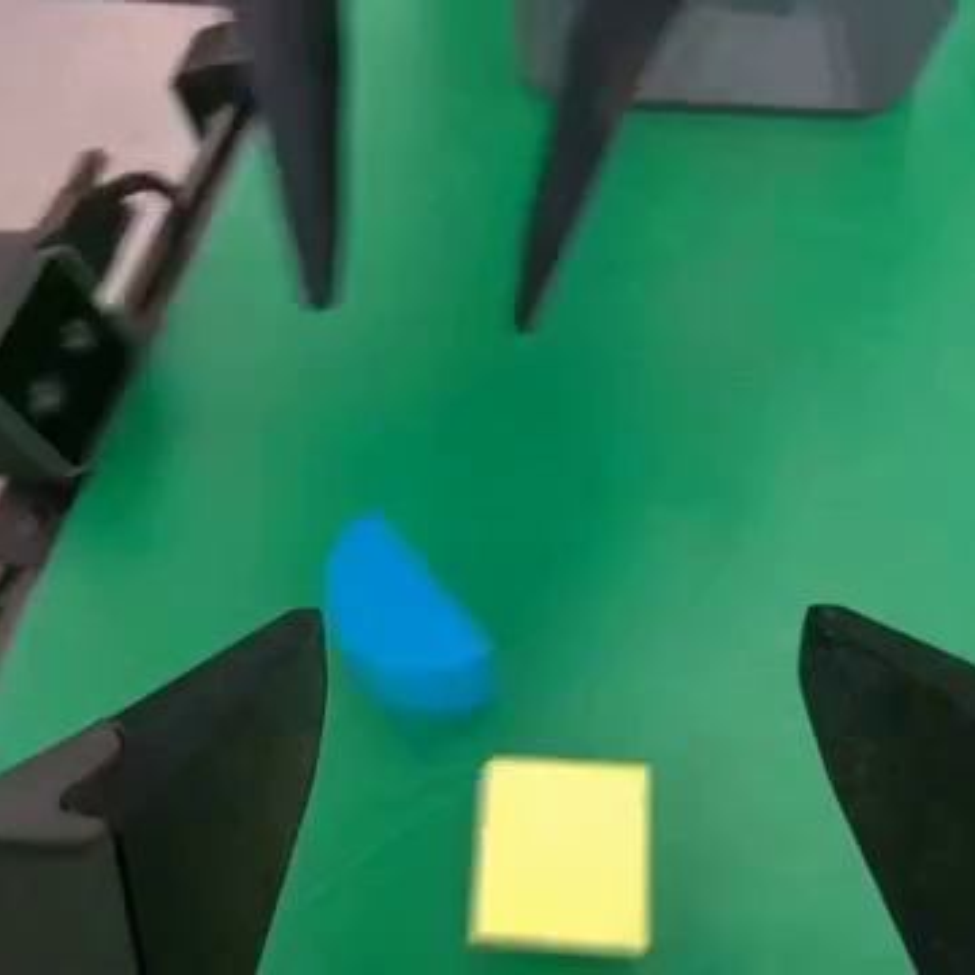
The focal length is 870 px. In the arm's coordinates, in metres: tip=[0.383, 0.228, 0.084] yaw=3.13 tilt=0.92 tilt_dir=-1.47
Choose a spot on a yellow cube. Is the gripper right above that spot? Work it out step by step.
Yellow cube: at (559, 854)
Where the gripper would land: (580, 773)
Gap right in the picture ≈ -0.005 m
Gap up in the picture ≈ -0.014 m
Picture right, in the arm's axes = (cos(yaw), sin(yaw)) = (cos(3.13), sin(3.13)) = (-1.000, 0.012)
Picture up, in the arm's axes = (-sin(yaw), cos(yaw)) = (-0.012, -1.000)
Move = gap right · picture right + gap up · picture up = -0.005 · (-1.000, 0.012) + (-0.014) · (-0.012, -1.000) = (0.005, 0.014) m
Target = tip + move = (0.383, 0.228) + (0.005, 0.014) = (0.388, 0.242) m
Distance to move = √(0.005² + 0.014²) = 0.015 m
Lined up (within 0.02 m)? 0.015 < 0.02, so yes
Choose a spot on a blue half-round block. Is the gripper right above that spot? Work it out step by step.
Blue half-round block: at (404, 616)
Where the gripper would land: (580, 773)
Gap right in the picture ≈ -0.032 m
Gap up in the picture ≈ 0.027 m
Picture right, in the arm's axes = (cos(yaw), sin(yaw)) = (cos(3.13), sin(3.13)) = (-1.000, 0.012)
Picture up, in the arm's axes = (-sin(yaw), cos(yaw)) = (-0.012, -1.000)
Move = gap right · picture right + gap up · picture up = -0.032 · (-1.000, 0.012) + 0.027 · (-0.012, -1.000) = (0.032, -0.027) m
Target = tip + move = (0.383, 0.228) + (0.032, -0.027) = (0.415, 0.201) m
Distance to move = √(0.032² + (-0.027)²) = 0.042 m
Lined up (within 0.02 m)? 0.042 ≥ 0.02, so no
